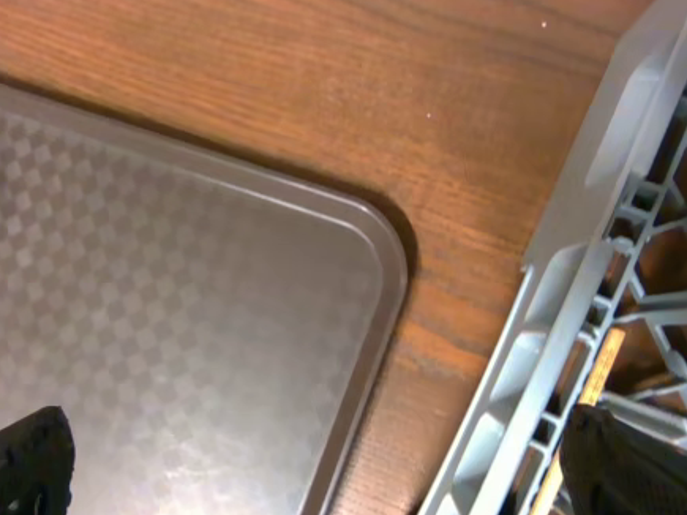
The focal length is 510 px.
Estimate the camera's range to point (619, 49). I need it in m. 0.302 m
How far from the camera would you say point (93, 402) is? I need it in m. 0.315 m
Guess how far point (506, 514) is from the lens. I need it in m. 0.271 m
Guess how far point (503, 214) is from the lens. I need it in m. 0.304 m
